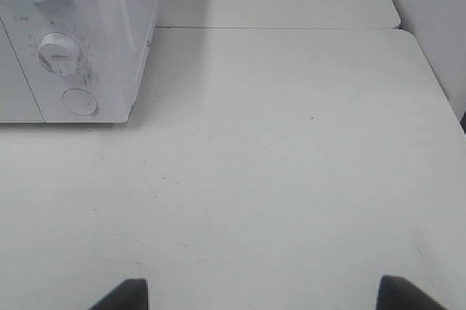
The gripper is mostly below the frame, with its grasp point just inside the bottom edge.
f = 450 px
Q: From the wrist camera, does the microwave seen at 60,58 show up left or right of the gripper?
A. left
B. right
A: A
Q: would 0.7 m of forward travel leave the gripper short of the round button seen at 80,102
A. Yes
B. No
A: B
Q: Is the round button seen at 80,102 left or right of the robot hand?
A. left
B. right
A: A
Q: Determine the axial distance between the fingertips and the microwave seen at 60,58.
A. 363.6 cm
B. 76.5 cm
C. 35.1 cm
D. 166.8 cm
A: C
